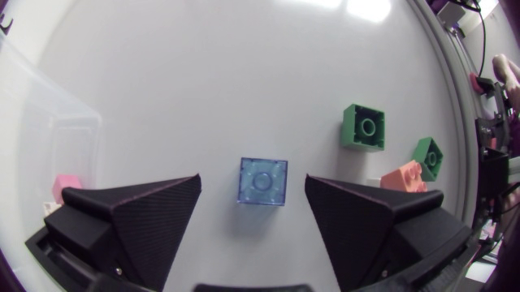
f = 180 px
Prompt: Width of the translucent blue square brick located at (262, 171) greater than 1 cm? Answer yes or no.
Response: Yes

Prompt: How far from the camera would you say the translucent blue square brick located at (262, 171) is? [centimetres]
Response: It's about 11.8 cm away.

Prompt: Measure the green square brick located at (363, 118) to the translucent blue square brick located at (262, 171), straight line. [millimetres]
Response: Straight line: 86 mm.

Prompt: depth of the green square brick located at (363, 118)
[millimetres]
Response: The green square brick located at (363, 118) sits about 122 mm away.

